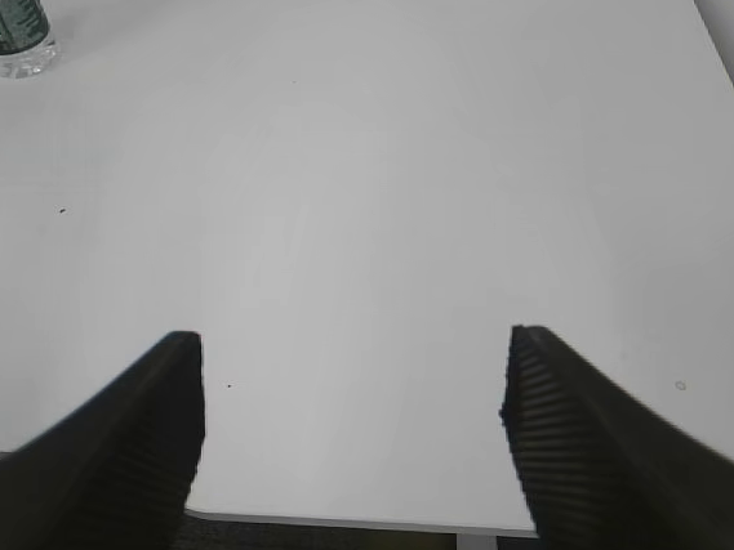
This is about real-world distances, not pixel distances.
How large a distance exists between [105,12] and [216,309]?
333mm

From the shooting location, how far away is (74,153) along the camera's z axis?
1.522 ft

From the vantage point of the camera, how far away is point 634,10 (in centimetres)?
61.0

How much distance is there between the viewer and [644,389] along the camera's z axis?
388mm

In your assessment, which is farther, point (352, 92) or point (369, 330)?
point (352, 92)

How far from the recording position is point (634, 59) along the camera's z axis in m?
0.567

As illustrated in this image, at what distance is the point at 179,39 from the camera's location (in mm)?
546

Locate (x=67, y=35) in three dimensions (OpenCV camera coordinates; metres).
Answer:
(-0.257, -0.206, 0.538)

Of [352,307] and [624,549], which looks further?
[352,307]

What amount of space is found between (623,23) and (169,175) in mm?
446

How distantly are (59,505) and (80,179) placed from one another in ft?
1.408

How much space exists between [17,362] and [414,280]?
24.4 cm

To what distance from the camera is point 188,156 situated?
0.470m

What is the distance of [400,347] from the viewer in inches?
15.50

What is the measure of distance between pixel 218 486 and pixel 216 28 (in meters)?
0.398

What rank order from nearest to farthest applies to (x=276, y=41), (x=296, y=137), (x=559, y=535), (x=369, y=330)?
1. (x=559, y=535)
2. (x=369, y=330)
3. (x=296, y=137)
4. (x=276, y=41)

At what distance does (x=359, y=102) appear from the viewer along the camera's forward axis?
51.5 centimetres

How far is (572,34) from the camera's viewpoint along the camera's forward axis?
1.916 ft

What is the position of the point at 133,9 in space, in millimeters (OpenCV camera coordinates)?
(-210, -240, 563)

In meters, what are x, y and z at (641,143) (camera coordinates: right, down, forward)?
(0.221, -0.106, 0.507)

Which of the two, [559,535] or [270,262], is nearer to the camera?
[559,535]

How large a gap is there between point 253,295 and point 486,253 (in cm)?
16.1

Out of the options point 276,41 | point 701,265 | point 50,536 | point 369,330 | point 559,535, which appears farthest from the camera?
point 276,41
